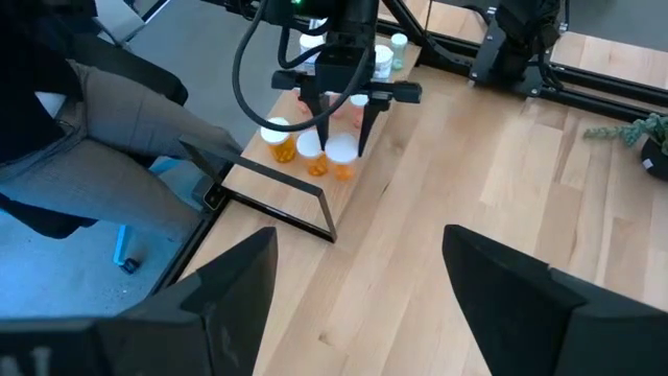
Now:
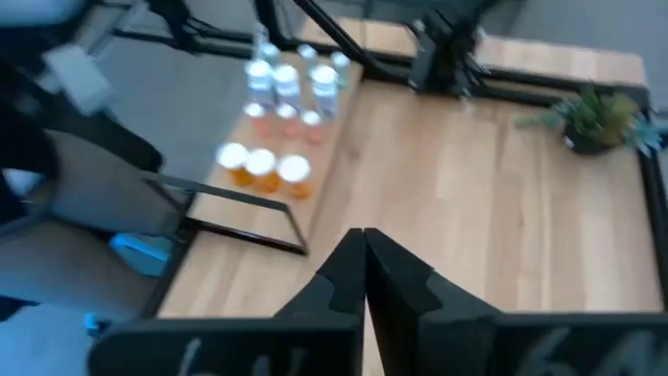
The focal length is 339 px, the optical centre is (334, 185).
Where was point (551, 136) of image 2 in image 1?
[627, 153]
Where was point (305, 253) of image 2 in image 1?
[332, 239]
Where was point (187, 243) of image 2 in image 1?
[218, 211]
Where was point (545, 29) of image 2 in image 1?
[632, 30]
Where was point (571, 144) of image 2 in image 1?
[649, 165]
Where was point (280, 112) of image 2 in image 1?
hidden
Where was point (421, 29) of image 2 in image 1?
[491, 15]
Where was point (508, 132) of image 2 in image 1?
[576, 142]
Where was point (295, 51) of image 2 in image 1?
hidden
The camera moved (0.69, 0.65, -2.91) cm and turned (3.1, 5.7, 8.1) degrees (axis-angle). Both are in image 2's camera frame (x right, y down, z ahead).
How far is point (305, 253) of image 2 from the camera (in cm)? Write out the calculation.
Match in image 1: (332, 239)
Lens distortion: small
Corrected for the turn = (332, 239) rotated by (-3.1, -5.7, -8.1) degrees = (307, 260)
Parallax in y = 260 - 253 = 7 px, too small to triangulate
Depth by eye: about 54.3 cm
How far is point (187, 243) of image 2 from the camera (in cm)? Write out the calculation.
Match in image 1: (218, 211)
Lens distortion: small
Corrected for the turn = (218, 211) rotated by (-3.1, -5.7, -8.1) degrees = (184, 250)
Parallax in y = 250 - 243 = 7 px, too small to triangulate
Depth by eye: about 57.1 cm
